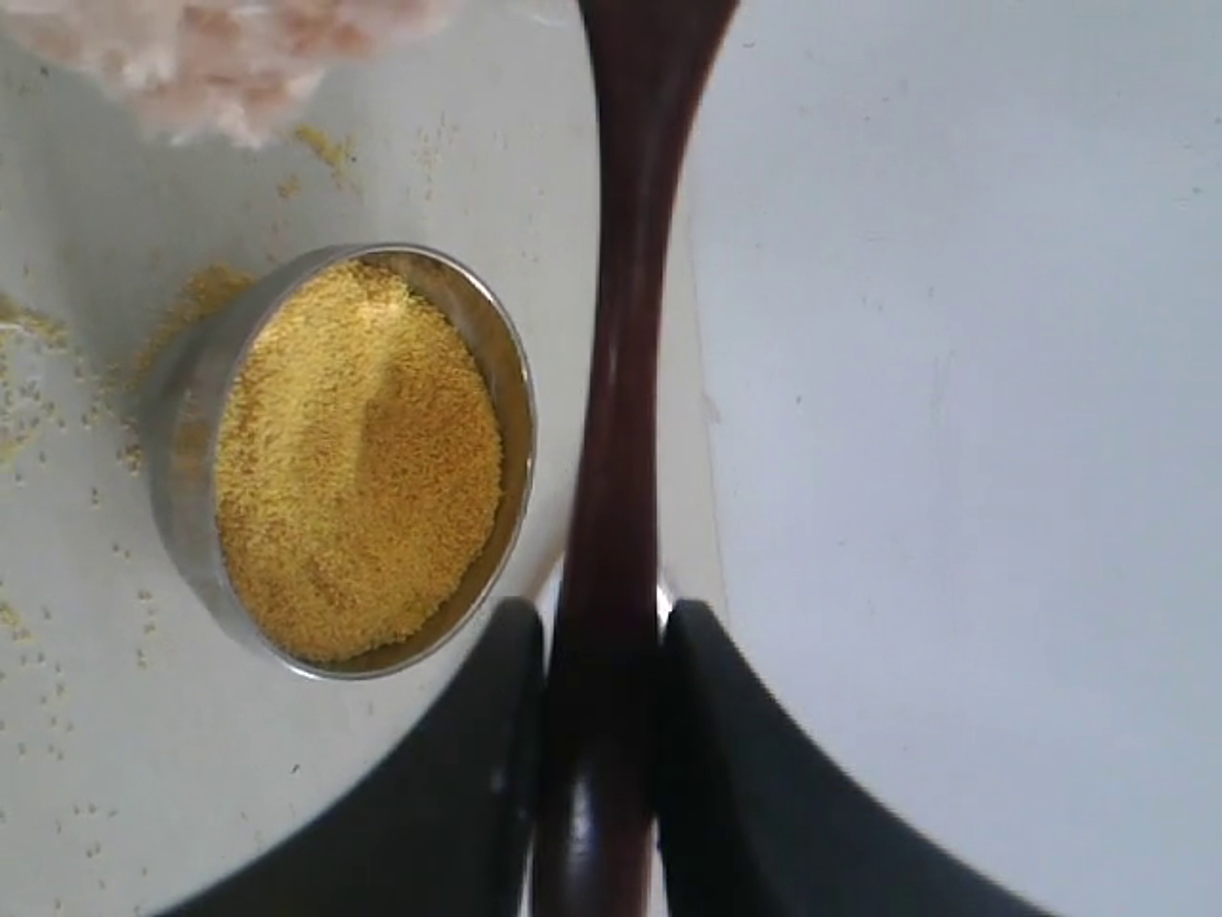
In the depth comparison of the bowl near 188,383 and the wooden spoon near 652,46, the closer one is the wooden spoon.
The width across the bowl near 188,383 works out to 14.0 cm.
